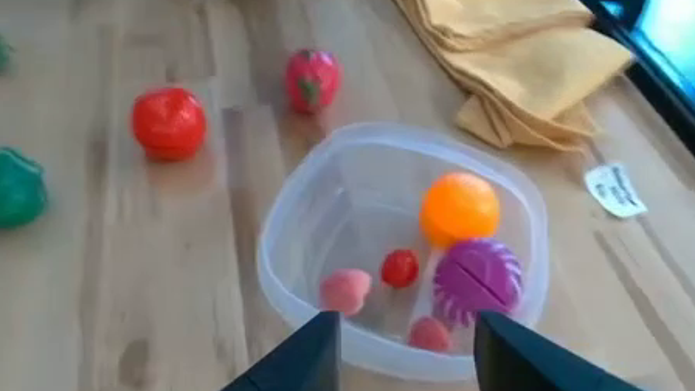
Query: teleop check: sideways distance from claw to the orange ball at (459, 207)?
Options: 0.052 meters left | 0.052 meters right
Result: 0.052 meters right
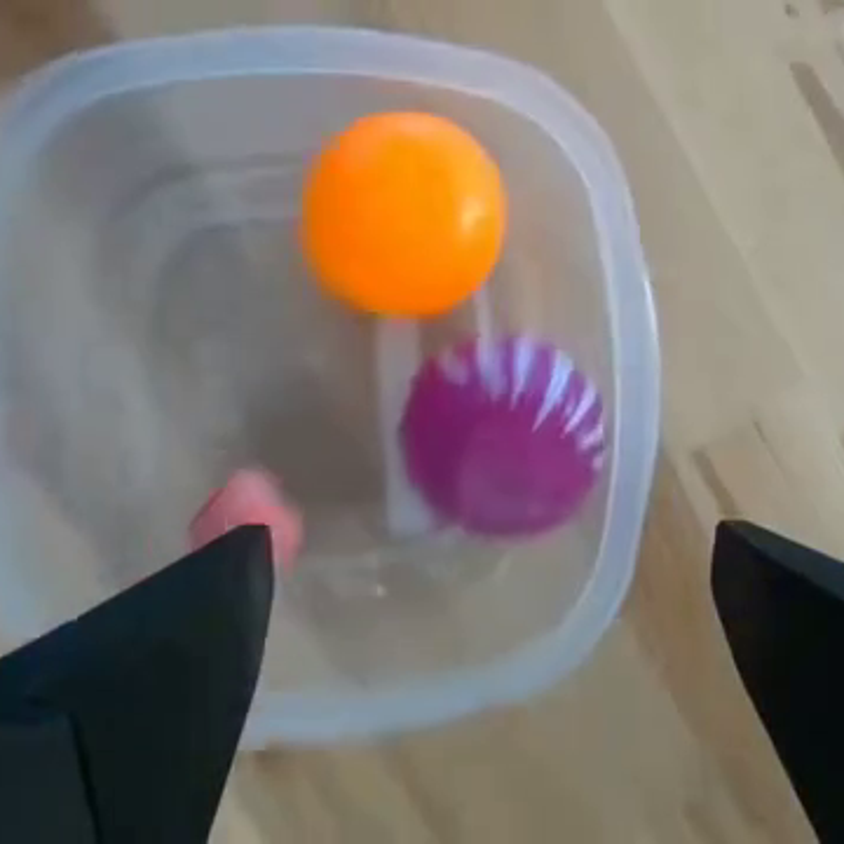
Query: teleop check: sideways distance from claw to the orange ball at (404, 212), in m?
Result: 0.017 meters left.
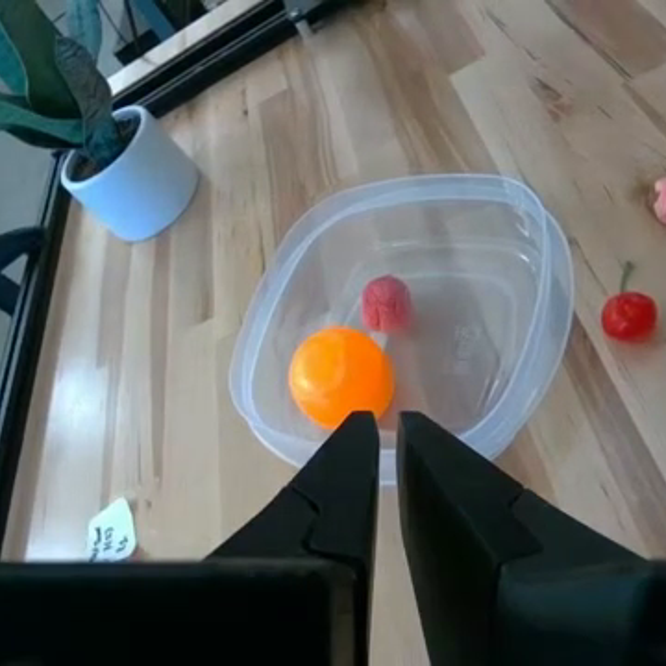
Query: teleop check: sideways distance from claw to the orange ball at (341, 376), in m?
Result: 0.011 meters left.
